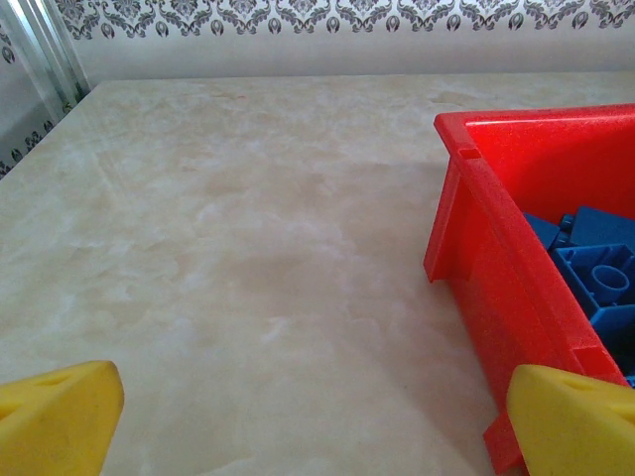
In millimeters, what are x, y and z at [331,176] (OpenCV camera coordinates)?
(15, -47, 282)

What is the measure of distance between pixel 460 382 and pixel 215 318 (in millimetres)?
120

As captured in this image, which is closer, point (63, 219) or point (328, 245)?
point (328, 245)

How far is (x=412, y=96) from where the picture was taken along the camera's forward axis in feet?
1.199

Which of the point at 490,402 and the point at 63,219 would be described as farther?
the point at 63,219

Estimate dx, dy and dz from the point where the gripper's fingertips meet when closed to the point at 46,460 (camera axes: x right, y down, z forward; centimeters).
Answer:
(-4.9, 0.5, -2.4)

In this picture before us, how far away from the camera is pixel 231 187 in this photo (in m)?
0.278

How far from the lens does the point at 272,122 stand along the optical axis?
0.341 meters

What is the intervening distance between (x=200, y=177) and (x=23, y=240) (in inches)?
4.75

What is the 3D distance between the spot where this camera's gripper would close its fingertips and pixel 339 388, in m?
0.084

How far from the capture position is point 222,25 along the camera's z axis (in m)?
0.398

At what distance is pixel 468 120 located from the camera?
6.90 inches

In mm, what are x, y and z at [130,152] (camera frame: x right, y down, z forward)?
(-148, -73, 318)

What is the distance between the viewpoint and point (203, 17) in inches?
15.49

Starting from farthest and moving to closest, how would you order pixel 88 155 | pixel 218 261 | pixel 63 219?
pixel 88 155 → pixel 63 219 → pixel 218 261

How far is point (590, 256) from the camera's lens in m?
0.170

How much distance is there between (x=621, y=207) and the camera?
0.206m

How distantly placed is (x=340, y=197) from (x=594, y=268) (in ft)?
0.484

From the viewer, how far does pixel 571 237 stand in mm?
185

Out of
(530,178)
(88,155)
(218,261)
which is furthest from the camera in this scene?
(88,155)

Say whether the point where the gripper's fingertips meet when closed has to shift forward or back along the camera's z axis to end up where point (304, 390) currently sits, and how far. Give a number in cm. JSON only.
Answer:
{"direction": "forward", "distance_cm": 7.8}

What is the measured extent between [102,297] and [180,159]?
0.442 ft

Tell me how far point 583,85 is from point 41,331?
47.3cm

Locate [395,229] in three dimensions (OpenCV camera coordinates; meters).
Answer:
(0.052, -0.007, 0.240)

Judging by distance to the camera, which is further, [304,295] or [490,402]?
[304,295]

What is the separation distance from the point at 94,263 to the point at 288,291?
0.119m

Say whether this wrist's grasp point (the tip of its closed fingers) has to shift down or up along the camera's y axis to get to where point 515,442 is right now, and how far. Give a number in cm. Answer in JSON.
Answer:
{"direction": "down", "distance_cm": 3.4}
